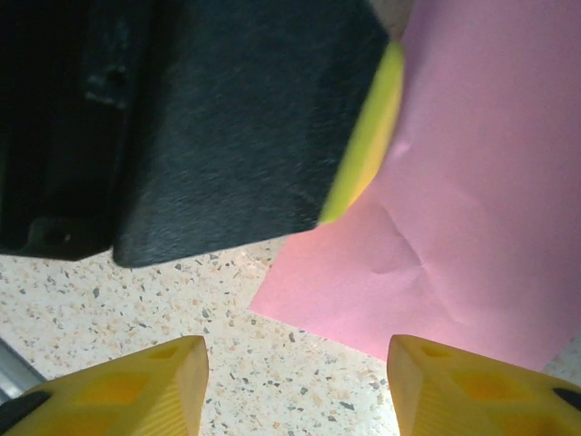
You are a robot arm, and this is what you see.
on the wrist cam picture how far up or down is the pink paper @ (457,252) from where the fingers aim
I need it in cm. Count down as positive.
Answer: -0.9
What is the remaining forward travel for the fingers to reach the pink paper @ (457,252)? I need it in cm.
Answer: 3.6
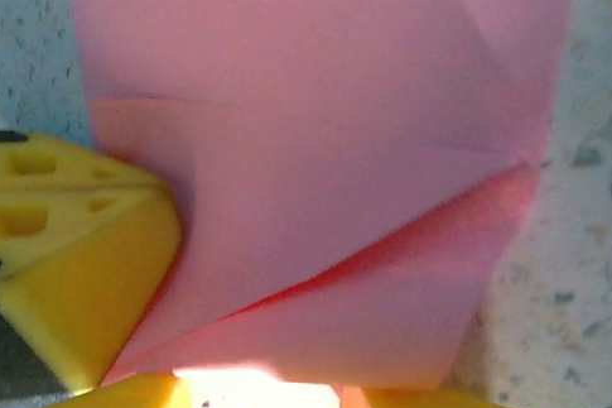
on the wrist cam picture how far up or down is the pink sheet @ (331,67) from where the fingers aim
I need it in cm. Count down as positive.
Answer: -5.6
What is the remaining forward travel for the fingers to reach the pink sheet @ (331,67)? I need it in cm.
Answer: 1.7
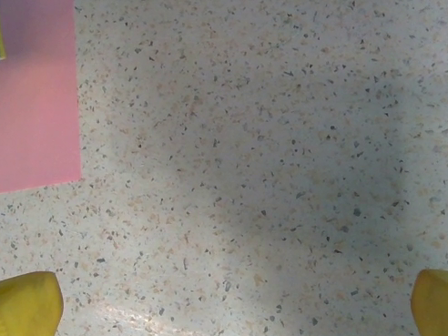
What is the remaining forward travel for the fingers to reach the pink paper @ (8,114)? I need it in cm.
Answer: 16.6
